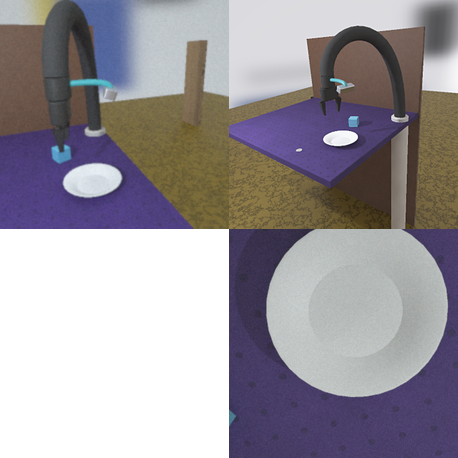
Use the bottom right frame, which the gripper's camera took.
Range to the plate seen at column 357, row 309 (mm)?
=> The camera is 233 millimetres from the plate seen at column 357, row 309.
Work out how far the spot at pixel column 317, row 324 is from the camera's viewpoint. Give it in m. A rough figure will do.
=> Around 0.24 metres.
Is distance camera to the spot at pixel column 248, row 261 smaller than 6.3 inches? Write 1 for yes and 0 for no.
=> 0
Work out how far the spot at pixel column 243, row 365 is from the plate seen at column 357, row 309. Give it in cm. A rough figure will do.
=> Looks like 13 centimetres.
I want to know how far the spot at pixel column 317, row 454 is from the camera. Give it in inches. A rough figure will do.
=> Depth: 11 inches.
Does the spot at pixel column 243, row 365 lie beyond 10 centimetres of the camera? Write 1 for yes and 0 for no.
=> 1
